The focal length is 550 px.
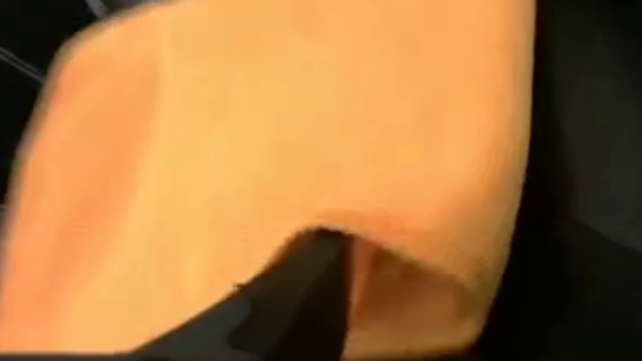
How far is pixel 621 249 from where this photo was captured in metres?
0.083

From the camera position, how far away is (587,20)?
0.446 ft

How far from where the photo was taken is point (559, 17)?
0.466 ft

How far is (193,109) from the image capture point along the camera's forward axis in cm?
20.4

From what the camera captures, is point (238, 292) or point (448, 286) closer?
point (238, 292)

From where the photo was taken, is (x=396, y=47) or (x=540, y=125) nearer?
(x=540, y=125)

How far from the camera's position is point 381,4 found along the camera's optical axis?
0.168 metres

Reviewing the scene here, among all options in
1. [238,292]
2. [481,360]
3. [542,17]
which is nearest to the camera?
[238,292]

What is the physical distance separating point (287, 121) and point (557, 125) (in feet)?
0.264

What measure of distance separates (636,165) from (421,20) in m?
0.072

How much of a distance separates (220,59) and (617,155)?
0.475ft

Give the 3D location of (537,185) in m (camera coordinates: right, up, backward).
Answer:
(0.052, -0.001, -0.125)

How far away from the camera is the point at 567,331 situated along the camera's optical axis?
0.093 metres

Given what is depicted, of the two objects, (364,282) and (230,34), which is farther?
(230,34)

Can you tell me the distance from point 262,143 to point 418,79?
0.182 ft

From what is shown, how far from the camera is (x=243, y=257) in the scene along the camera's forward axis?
0.159 meters

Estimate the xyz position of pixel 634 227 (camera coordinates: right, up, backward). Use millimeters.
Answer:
(66, -10, -107)

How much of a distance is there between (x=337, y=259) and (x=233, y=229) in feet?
0.264

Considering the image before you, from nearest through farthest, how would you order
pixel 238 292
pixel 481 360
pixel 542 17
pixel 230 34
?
pixel 238 292
pixel 481 360
pixel 542 17
pixel 230 34

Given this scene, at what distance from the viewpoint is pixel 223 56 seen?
207mm

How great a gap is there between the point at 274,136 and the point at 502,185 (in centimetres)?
7.8

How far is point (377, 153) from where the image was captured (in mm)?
141

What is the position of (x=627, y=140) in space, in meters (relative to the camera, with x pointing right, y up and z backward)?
(0.070, 0.009, -0.116)
